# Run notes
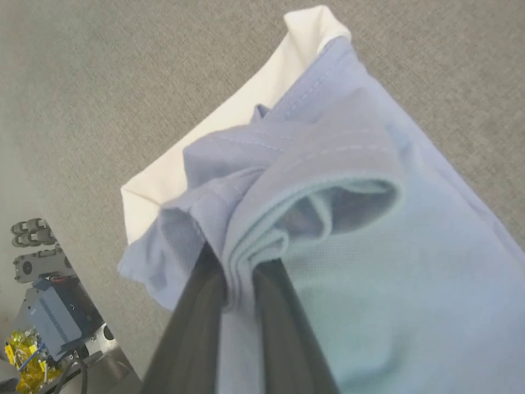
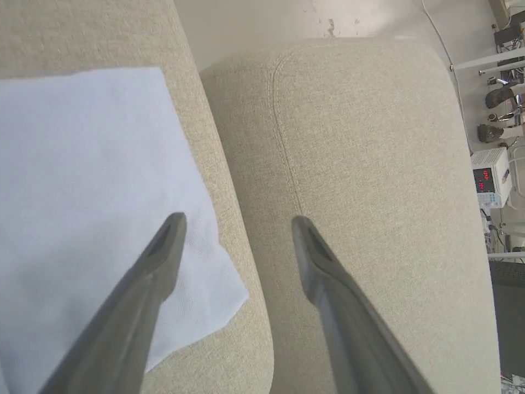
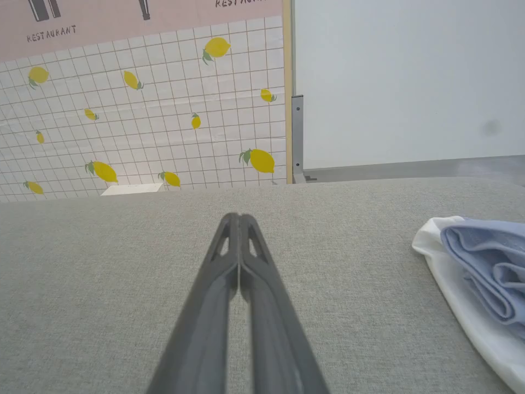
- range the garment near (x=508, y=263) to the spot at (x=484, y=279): 1.7cm.
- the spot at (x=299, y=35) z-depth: 90.7cm.
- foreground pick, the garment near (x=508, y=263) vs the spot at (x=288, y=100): The garment near (x=508, y=263).
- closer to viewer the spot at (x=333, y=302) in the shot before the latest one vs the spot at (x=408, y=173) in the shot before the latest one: The spot at (x=333, y=302) in the shot before the latest one.
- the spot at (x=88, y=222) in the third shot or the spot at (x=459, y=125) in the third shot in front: The spot at (x=88, y=222) in the third shot.
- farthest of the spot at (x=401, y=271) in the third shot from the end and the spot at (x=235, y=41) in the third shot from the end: The spot at (x=235, y=41) in the third shot from the end.
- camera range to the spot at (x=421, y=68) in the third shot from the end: 15.0cm.
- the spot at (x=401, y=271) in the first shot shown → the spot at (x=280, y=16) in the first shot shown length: 15.5cm.
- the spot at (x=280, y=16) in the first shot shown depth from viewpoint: 16.3cm.
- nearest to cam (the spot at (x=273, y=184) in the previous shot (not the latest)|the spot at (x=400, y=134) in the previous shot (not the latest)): The spot at (x=273, y=184) in the previous shot (not the latest).
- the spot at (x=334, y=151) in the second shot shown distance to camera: 27.1cm.
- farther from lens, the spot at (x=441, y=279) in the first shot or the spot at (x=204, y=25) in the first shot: The spot at (x=204, y=25) in the first shot.
